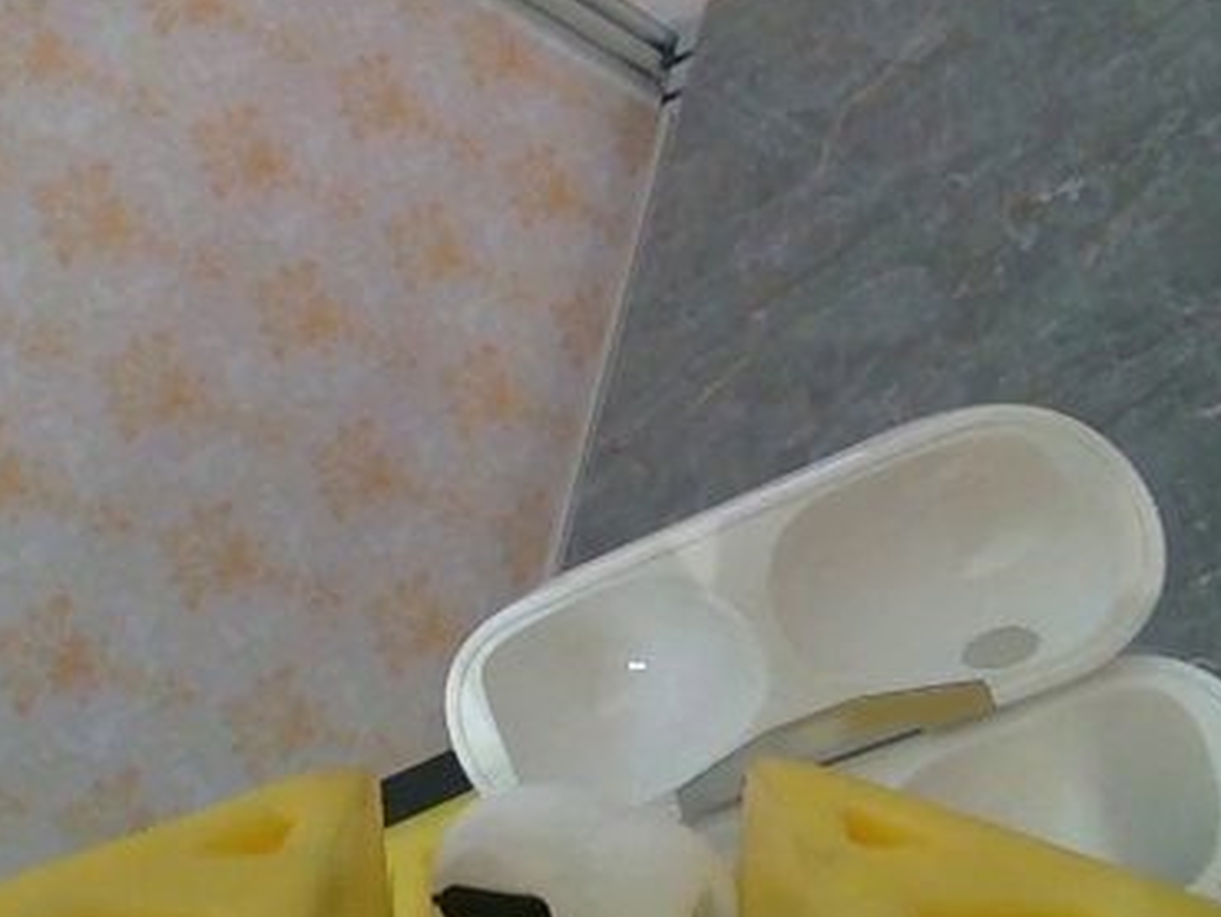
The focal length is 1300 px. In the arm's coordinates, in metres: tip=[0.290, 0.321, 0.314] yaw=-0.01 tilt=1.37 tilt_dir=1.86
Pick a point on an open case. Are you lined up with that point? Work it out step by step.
Open case: at (1080, 763)
Where the gripper would land if lowered straight down: (567, 826)
Offset right in the image ≈ 0.025 m
Offset up in the image ≈ 0.003 m
Image right, in the arm's axes = (cos(yaw), sin(yaw)) = (cos(-0.01), sin(-0.01)) = (1.000, -0.010)
Image up, in the arm's axes = (-sin(yaw), cos(yaw)) = (0.010, 1.000)
Move = offset right · image right + offset up · image up = 0.025 · (1.000, -0.010) + 0.003 · (0.010, 1.000) = (0.025, 0.003) m
Goal = tip + move = (0.290, 0.321) + (0.025, 0.003) = (0.315, 0.324) m
Distance to move = √(0.025² + 0.003²) = 0.025 m
Lined up (within 0.02 m)? 0.025 ≥ 0.02, so no
